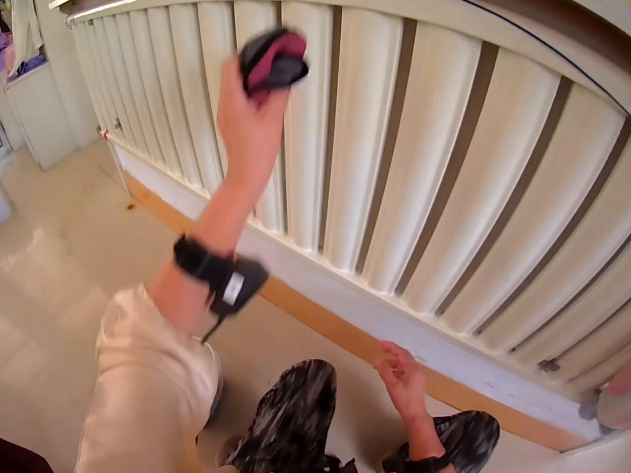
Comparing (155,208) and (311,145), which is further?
(155,208)

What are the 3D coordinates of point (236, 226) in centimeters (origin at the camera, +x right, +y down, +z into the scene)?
(-7.8, -0.9, 29.8)

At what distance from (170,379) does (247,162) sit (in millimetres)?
226

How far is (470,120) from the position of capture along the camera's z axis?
0.288m

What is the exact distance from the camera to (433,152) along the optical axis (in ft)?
1.115

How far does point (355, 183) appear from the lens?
0.438 m

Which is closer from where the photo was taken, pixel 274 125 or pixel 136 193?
pixel 274 125

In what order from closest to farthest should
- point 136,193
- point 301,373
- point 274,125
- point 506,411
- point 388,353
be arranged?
1. point 274,125
2. point 388,353
3. point 301,373
4. point 506,411
5. point 136,193

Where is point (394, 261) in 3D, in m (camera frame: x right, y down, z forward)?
(0.131, 0.043, 0.505)

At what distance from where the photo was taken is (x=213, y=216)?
28.6 cm

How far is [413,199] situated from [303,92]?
0.677ft

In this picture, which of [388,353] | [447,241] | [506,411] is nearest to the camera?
[447,241]

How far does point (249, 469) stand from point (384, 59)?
0.669 m

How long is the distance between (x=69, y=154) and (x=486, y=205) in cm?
222.6

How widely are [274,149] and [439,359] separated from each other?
0.730 meters

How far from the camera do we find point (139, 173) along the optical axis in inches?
47.77

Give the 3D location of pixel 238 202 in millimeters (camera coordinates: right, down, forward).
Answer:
(-74, -32, 289)

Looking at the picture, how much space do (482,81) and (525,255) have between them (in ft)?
0.758

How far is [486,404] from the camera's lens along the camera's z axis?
92.7cm

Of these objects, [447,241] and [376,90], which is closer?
[376,90]

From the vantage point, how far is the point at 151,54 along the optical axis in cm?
50.7

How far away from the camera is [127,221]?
140.8cm

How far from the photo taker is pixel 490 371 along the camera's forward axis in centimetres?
66.9
